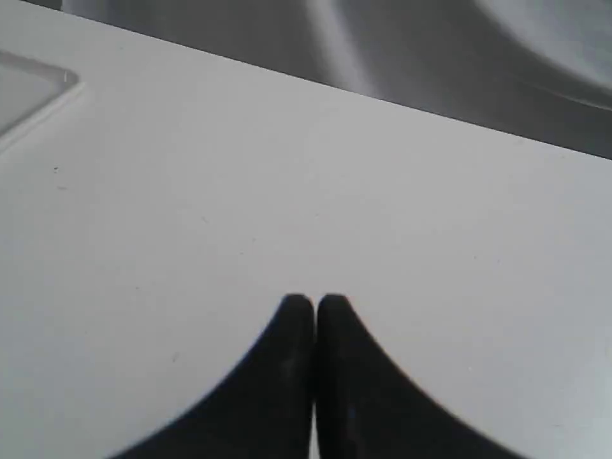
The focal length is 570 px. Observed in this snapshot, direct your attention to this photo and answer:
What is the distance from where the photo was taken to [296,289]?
39.2 cm

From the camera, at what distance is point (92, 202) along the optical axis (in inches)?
16.30

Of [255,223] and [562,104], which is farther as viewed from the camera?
[562,104]

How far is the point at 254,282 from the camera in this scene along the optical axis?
15.28 inches

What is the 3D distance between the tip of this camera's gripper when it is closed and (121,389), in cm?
20.8

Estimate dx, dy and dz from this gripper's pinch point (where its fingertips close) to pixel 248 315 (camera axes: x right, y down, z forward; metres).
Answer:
(-0.039, 0.031, 0.240)

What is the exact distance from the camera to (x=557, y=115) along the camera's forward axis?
98.4 centimetres

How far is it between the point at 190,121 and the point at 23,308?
0.912 ft

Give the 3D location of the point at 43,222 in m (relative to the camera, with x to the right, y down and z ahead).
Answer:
(-0.175, -0.005, 0.384)

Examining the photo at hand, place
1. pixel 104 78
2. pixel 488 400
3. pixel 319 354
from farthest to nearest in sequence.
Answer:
1. pixel 104 78
2. pixel 488 400
3. pixel 319 354

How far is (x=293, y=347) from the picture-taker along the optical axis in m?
0.093

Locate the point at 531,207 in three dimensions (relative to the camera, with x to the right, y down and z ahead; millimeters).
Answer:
(229, -22, 578)

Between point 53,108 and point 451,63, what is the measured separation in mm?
695

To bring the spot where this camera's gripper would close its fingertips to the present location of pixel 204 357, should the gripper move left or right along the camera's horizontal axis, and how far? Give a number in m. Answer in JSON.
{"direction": "left", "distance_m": 0.060}

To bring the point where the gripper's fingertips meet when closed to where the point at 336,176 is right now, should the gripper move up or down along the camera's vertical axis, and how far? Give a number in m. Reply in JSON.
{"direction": "up", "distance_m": 0.073}

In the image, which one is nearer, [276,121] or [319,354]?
[319,354]

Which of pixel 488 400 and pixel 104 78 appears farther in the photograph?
pixel 104 78

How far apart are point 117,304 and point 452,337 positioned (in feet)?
0.717

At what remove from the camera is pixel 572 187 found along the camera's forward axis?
64.1 centimetres

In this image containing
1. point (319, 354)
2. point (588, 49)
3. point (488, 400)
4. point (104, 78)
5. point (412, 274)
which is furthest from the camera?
point (588, 49)

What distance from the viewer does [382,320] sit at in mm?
387

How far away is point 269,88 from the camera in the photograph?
0.665m

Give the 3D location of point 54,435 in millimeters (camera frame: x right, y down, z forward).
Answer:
(-116, 95, 269)

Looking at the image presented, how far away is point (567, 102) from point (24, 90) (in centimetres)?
83.6

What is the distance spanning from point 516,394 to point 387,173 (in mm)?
267

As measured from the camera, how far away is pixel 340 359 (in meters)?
0.089

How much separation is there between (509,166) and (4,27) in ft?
1.890
